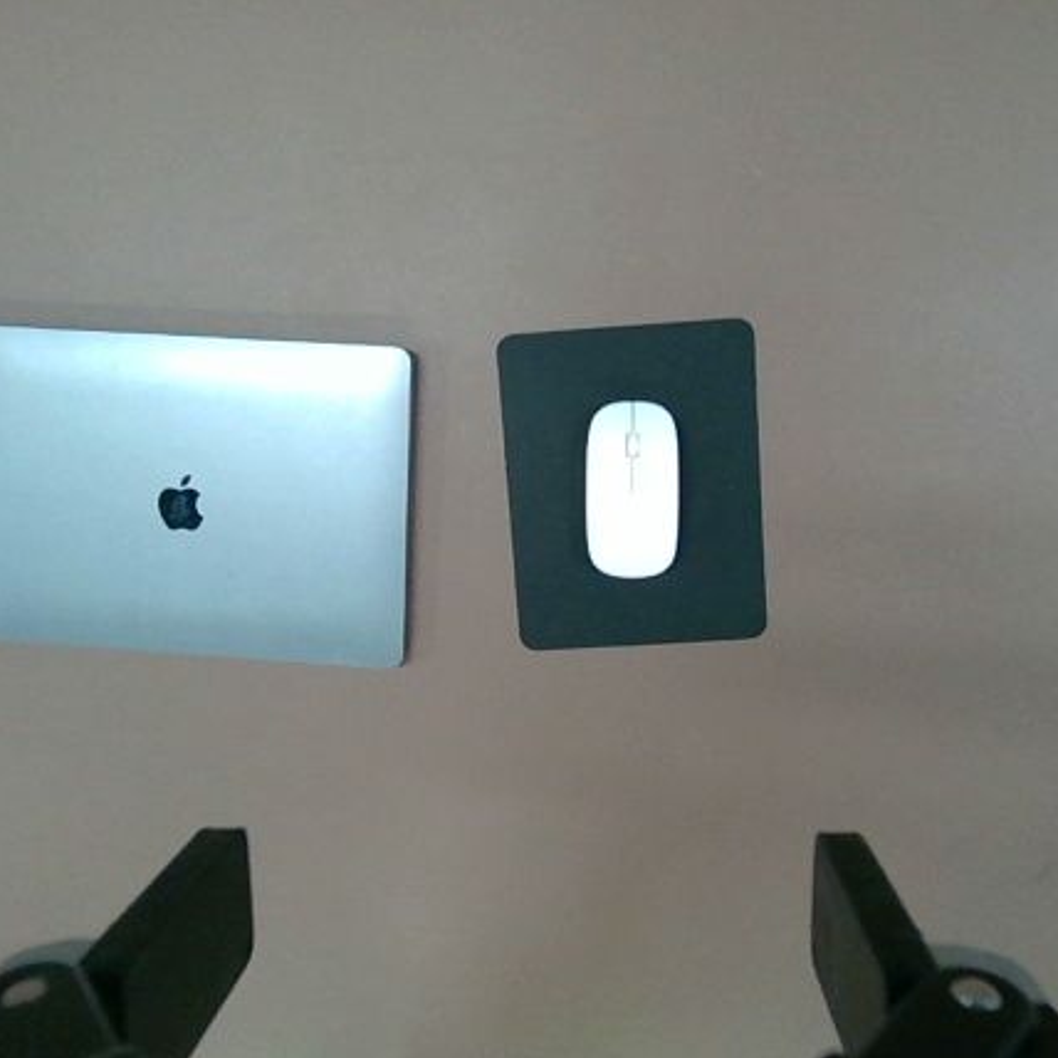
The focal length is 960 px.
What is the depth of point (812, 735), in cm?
64.6
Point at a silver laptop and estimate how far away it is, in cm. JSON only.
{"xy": [174, 495], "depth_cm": 62.9}
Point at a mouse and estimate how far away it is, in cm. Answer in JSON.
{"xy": [629, 465], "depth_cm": 60.5}
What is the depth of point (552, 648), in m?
0.643
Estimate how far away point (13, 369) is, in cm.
62.2
